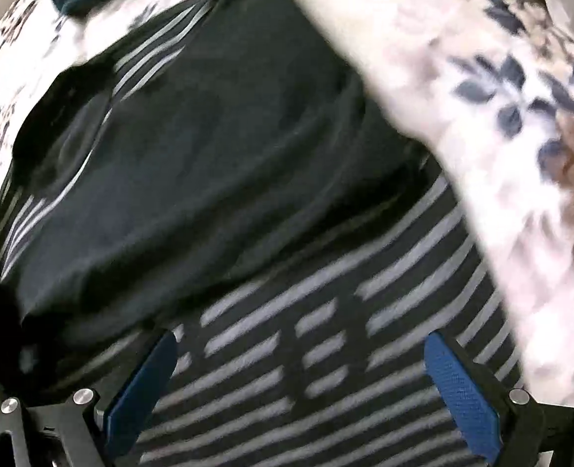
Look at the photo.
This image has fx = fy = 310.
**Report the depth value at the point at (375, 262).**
161 mm

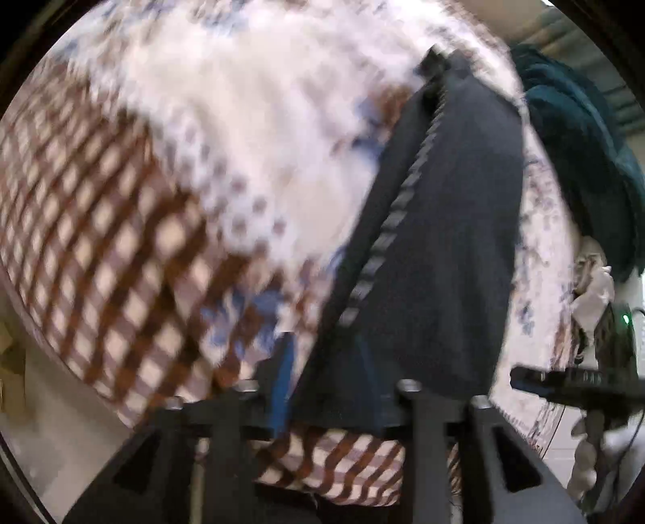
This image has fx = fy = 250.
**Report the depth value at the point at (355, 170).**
185 mm

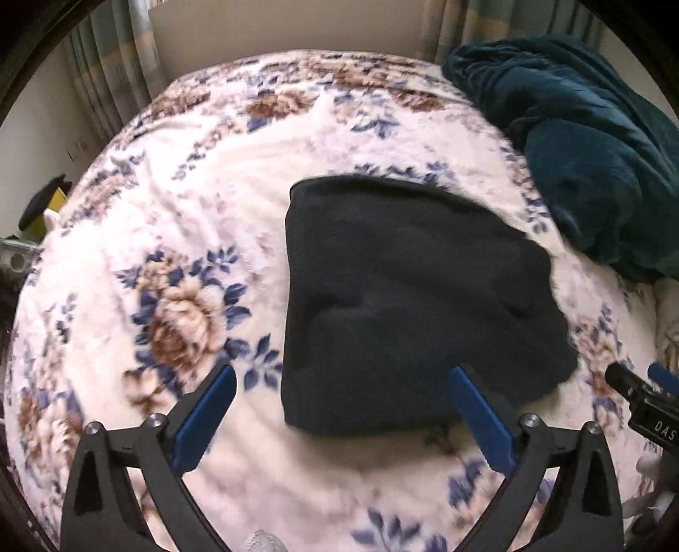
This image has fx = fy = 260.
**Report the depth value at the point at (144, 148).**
362 mm

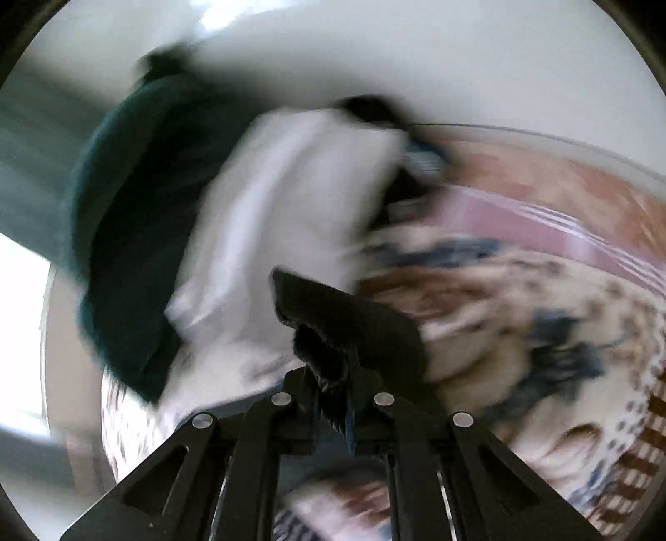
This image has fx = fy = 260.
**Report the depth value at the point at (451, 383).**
129 mm

